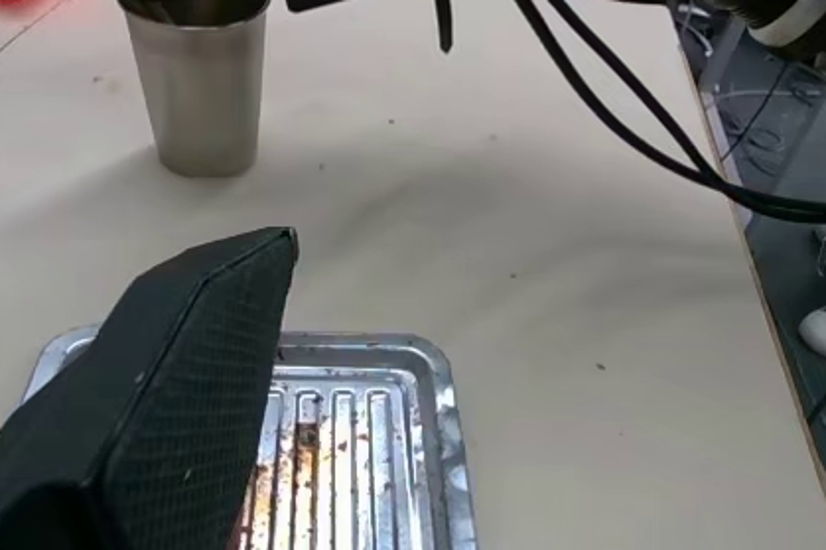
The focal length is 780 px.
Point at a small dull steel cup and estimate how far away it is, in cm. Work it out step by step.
Location: (200, 60)
Edges: (144, 95), (260, 75)
Span in pixels = √((260 - 144)² + (95 - 75)²) = 118 px
Actual span ≈ 5.0 cm
Depth = focal length × actual span / span in pixels = 780 × 5.0 / 118 = 33.1 cm
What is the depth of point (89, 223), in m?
0.324
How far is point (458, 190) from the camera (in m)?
0.396
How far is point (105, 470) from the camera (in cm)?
5.7
